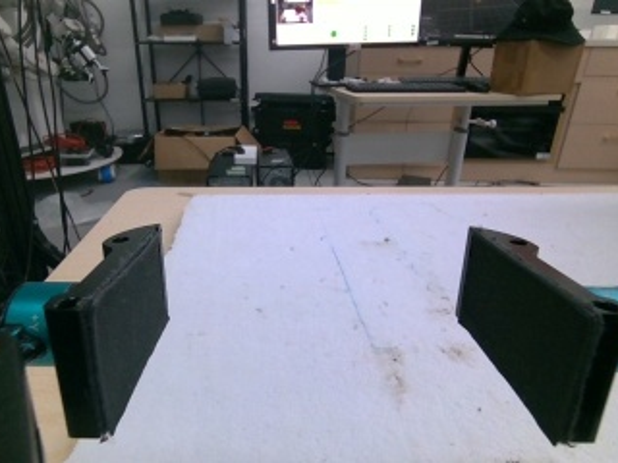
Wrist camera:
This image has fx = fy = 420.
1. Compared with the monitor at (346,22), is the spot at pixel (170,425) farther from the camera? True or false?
False
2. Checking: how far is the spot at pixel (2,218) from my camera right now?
98 cm
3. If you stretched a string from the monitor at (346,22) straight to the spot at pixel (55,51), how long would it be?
191 cm
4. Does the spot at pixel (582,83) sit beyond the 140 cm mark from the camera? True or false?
True
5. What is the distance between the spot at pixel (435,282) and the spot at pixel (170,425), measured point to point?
19 cm
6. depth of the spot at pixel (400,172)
281 cm
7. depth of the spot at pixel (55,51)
243 cm
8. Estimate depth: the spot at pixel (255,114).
283 cm
